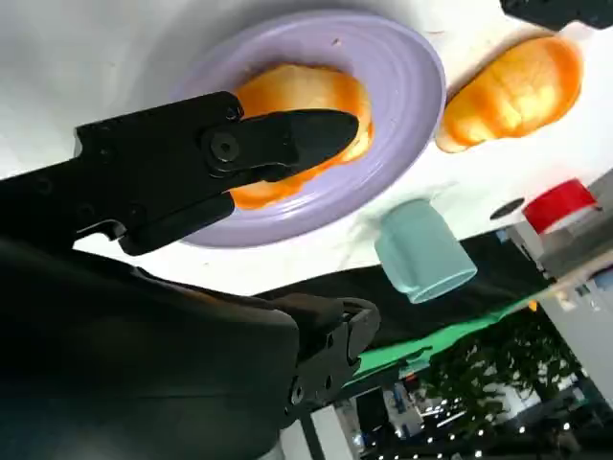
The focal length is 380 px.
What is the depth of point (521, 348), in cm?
386.8
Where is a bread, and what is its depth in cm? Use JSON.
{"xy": [527, 90], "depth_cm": 24.8}
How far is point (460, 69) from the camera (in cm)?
25.5
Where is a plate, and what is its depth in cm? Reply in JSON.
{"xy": [386, 55], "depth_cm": 20.3}
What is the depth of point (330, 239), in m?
0.43
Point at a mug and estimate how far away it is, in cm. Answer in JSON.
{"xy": [426, 264], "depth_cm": 38.4}
